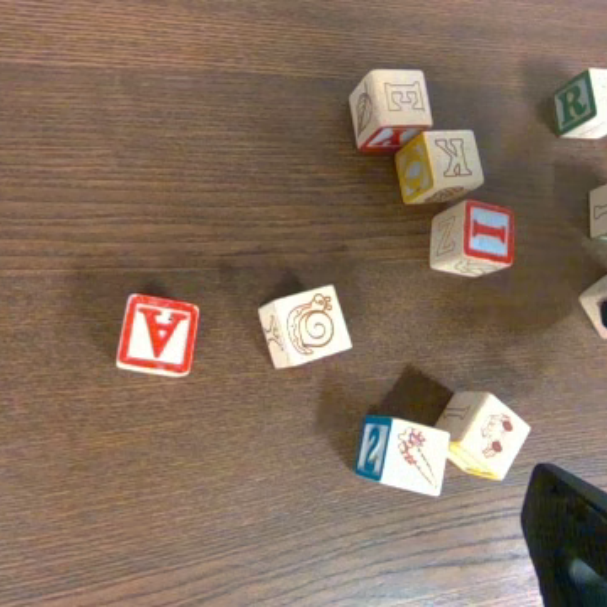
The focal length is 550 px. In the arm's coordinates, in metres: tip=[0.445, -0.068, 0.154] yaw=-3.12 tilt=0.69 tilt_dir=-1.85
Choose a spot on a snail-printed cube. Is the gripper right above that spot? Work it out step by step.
Snail-printed cube: pixel (304, 327)
Spot straight below the gripper: (169, 443)
Error right in the image: about 0.054 m
Error up in the image: about 0.052 m
Image right, in the arm's axes = (cos(yaw), sin(yaw)) = (cos(-3.12), sin(-3.12)) = (-1.000, -0.022)
Image up, in the arm's axes = (-sin(yaw), cos(yaw)) = (0.022, -1.000)
Move = error right * image right + error up * image up = 0.054 * (-1.000, -0.022) + 0.052 * (0.022, -1.000) = (-0.053, -0.053) m
Target = tip + move = (0.445, -0.068) + (-0.053, -0.053) = (0.392, -0.121) m
Distance to move = sqrt((-0.053)^2 + (-0.053)^2) = 0.075 m
Lined up (within 0.02 m)? 0.075 >= 0.02, so no
